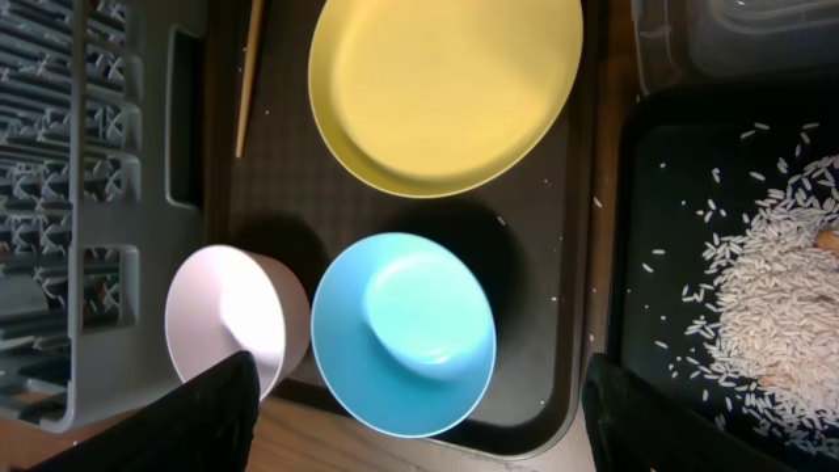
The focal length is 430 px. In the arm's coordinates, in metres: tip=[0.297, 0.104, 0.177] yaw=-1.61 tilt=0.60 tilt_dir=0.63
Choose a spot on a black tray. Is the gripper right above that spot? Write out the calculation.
Black tray: at (686, 125)
Going straight down, the gripper lands at: (533, 297)
Gap right in the picture ≈ 0.084 m
Gap up in the picture ≈ 0.100 m
Picture right, in the arm's axes = (cos(yaw), sin(yaw)) = (cos(-1.61), sin(-1.61)) = (-0.039, -0.999)
Picture up, in the arm's axes = (-sin(yaw), cos(yaw)) = (0.999, -0.039)
Move = gap right × picture right + gap up × picture up = 0.084 × (-0.039, -0.999) + 0.100 × (0.999, -0.039) = (0.097, -0.088) m
New position = tip + move = (0.297, 0.104) + (0.097, -0.088) = (0.394, 0.016) m
Distance to move = √(0.097² + (-0.088)²) = 0.131 m
Lined up (within 0.02 m)? 0.131 ≥ 0.02, so no
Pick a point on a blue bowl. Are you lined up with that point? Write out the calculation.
Blue bowl: at (403, 328)
Going straight down, the gripper lands at: (533, 297)
Gap right in the picture ≈ -0.089 m
Gap up in the picture ≈ -0.026 m
Picture right, in the arm's axes = (cos(yaw), sin(yaw)) = (cos(-1.61), sin(-1.61)) = (-0.039, -0.999)
Picture up, in the arm's axes = (-sin(yaw), cos(yaw)) = (0.999, -0.039)
Move = gap right × picture right + gap up × picture up = -0.089 × (-0.039, -0.999) + (-0.026) × (0.999, -0.039) = (-0.023, 0.090) m
New position = tip + move = (0.297, 0.104) + (-0.023, 0.090) = (0.274, 0.194) m
Distance to move = √((-0.023)² + 0.090²) = 0.093 m
Lined up (within 0.02 m)? 0.093 ≥ 0.02, so no
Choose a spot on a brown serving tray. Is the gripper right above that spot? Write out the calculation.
Brown serving tray: at (290, 207)
Going straight down, the gripper lands at: (533, 297)
Gap right in the picture ≈ -0.189 m
Gap up in the picture ≈ 0.063 m
Picture right, in the arm's axes = (cos(yaw), sin(yaw)) = (cos(-1.61), sin(-1.61)) = (-0.039, -0.999)
Picture up, in the arm's axes = (-sin(yaw), cos(yaw)) = (0.999, -0.039)
Move = gap right × picture right + gap up × picture up = -0.189 × (-0.039, -0.999) + 0.063 × (0.999, -0.039) = (0.070, 0.186) m
New position = tip + move = (0.297, 0.104) + (0.070, 0.186) = (0.367, 0.290) m
Distance to move = √(0.070² + 0.186²) = 0.199 m
Lined up (within 0.02 m)? 0.199 ≥ 0.02, so no
